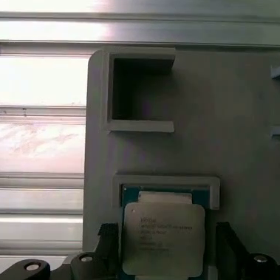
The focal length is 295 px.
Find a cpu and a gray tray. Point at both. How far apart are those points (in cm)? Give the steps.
Cpu: pixel (162, 237), depth ≈ 15.3 cm
Gray tray: pixel (247, 160), depth ≈ 17.0 cm
Difference across the image ≈ 6.3 cm
Depth difference = 17.0 - 15.3 = 1.7 cm
Straight-line distance = √(difference across the image² + depth difference²) = √(6.3² + 1.7²) = 6.5 cm
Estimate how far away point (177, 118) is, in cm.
17.0
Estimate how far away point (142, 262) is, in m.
0.153
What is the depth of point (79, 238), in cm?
17.4
